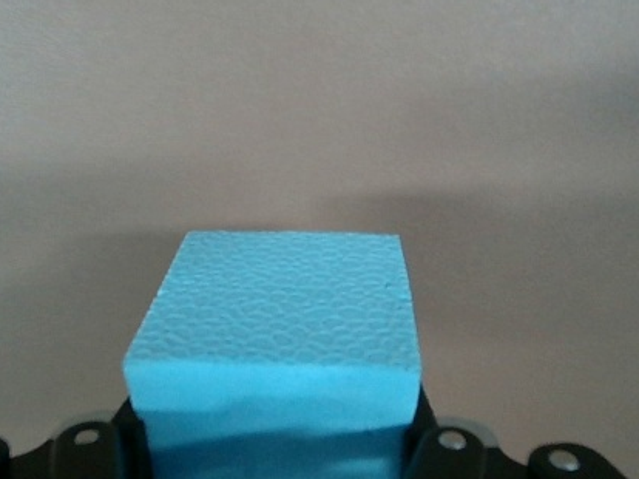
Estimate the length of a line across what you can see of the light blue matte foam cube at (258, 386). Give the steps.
Real span ~ 5.7 cm
Edge pixels: (128, 386), (419, 386)
Apparent span = 419 - 128 = 291 px
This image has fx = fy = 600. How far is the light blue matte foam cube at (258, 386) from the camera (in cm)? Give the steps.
Distance from the camera = focal length * real span / apparent span = 600 * 5.7 / 291 = 11.8 cm
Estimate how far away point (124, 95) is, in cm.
24.7
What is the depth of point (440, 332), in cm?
27.3
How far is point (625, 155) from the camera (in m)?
0.262
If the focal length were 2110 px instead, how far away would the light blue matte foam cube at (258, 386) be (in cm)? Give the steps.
Distance from the camera = focal length * real span / apparent span = 2110 * 5.7 / 291 = 41.3 cm
